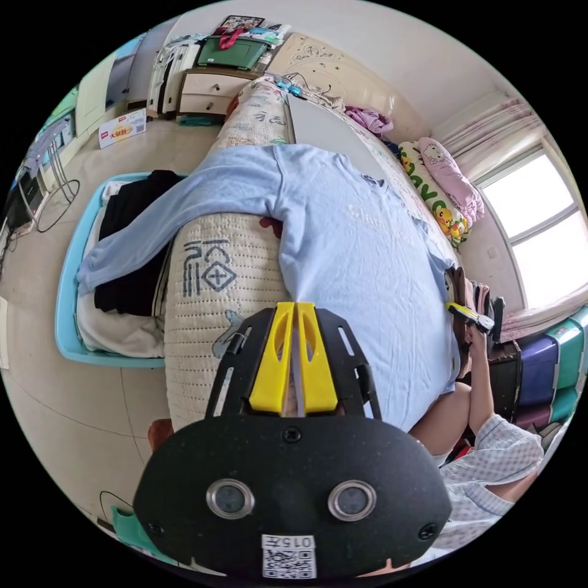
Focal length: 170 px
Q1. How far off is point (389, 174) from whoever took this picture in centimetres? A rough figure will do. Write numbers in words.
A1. sixty-seven centimetres

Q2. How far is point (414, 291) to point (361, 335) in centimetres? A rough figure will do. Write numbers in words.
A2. twenty-two centimetres

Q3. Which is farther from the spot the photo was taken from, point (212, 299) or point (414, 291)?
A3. point (414, 291)

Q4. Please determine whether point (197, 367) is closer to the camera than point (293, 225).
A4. yes

